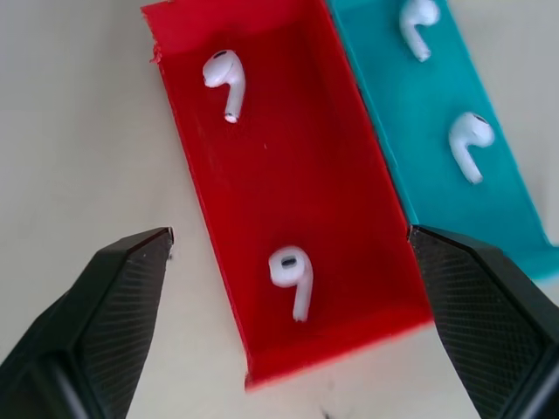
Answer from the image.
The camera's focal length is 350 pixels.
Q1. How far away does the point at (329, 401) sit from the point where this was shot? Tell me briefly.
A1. It's roughly 14.2 cm from the lens.

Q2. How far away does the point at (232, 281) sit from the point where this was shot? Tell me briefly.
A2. It's roughly 15.2 cm from the lens.

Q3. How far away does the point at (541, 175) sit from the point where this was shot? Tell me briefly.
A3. It's roughly 17.6 cm from the lens.

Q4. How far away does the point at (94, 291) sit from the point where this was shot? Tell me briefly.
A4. It's roughly 6.2 cm from the lens.

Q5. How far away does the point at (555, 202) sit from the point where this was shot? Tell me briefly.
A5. It's roughly 17.4 cm from the lens.

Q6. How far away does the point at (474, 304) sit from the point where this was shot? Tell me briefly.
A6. It's roughly 7.0 cm from the lens.

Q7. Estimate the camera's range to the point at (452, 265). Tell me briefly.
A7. About 7.8 cm from the camera.

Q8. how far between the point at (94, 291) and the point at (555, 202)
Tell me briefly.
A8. That's roughly 20.9 cm.

